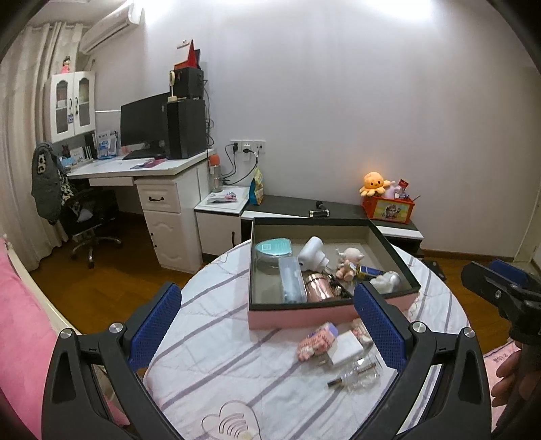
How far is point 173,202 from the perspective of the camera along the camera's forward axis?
1067mm

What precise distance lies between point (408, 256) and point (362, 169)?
3.431 ft

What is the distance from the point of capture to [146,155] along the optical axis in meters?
1.287

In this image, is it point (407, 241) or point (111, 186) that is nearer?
point (407, 241)

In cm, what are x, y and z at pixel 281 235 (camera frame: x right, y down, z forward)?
(3.5, 2.8, 46.5)

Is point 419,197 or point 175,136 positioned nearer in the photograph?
point 175,136

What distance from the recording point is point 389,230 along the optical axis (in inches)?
44.13

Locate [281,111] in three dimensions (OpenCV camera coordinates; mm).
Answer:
(106, -726, 1229)

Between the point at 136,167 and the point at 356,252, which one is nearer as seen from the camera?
the point at 356,252

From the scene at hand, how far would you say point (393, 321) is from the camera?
0.068 m

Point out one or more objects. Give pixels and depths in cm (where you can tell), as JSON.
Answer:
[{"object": "white desk", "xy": [142, 172], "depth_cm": 100.4}, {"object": "black chair", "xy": [85, 216]}, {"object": "round striped table", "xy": [216, 365], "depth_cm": 21.7}]

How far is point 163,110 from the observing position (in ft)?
3.304

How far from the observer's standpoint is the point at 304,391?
0.188m

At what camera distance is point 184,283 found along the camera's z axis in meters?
1.262

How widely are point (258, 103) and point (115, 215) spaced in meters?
1.458

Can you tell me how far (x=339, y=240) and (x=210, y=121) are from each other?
128.7 cm

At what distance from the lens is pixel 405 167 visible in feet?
3.991

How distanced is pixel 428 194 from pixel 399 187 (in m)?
0.364
